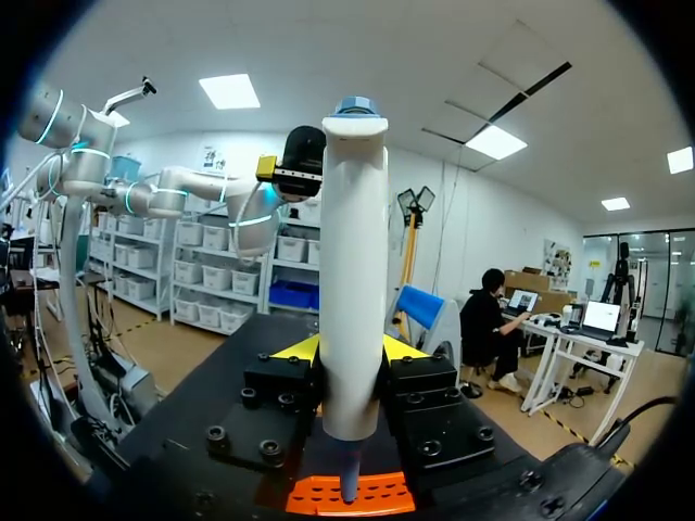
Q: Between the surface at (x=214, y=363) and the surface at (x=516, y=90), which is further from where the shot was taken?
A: the surface at (x=516, y=90)
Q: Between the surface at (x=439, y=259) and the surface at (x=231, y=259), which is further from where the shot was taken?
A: the surface at (x=439, y=259)
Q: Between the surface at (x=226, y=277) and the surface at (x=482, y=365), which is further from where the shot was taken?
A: the surface at (x=226, y=277)
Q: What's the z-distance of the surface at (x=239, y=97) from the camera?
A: 182 centimetres
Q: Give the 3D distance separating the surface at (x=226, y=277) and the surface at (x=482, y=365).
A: 260 centimetres
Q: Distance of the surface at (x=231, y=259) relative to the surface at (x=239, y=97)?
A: 190 centimetres
